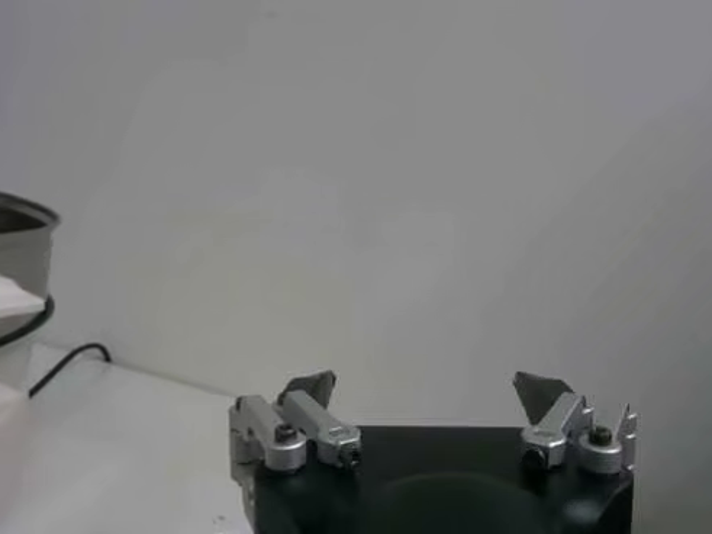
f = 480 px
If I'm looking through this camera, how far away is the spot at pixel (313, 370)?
56.9 cm
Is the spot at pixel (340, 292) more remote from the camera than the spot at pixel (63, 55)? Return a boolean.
False
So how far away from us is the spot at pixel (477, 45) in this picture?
47.0 cm
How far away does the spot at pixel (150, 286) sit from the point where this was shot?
62.0 cm
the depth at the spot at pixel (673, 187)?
43.5 cm
